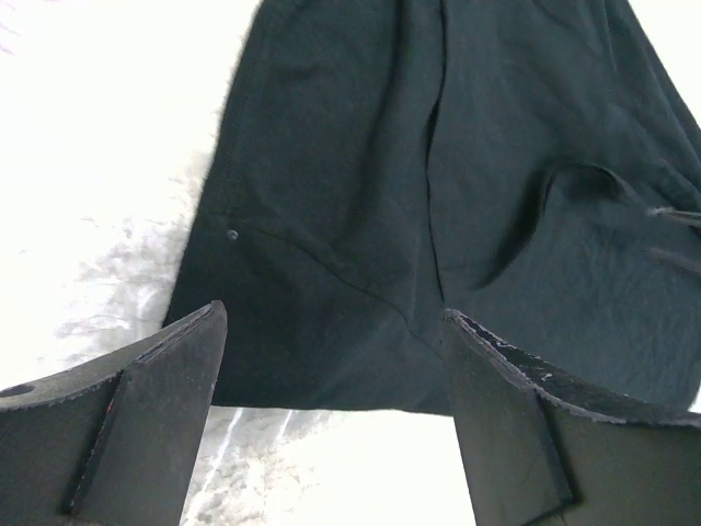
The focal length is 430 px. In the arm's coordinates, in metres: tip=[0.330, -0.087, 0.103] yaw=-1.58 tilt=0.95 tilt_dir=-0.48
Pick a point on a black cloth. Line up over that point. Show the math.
Black cloth: pixel (424, 156)
Spot straight below the gripper: (251, 289)
Offset right in the picture ≈ 0.113 m
Offset up in the picture ≈ 0.079 m
Picture right, in the arm's axes = (cos(yaw), sin(yaw)) = (cos(-1.58), sin(-1.58)) = (-0.009, -1.000)
Picture up, in the arm's axes = (-sin(yaw), cos(yaw)) = (1.000, -0.009)
Move = offset right × picture right + offset up × picture up = 0.113 × (-0.009, -1.000) + 0.079 × (1.000, -0.009) = (0.078, -0.114) m
New position = tip + move = (0.330, -0.087) + (0.078, -0.114) = (0.408, -0.201) m
Distance to move = √(0.078² + (-0.114)²) = 0.138 m
Lined up before the move (within 0.02 m)? 0.138 ≥ 0.02, so no
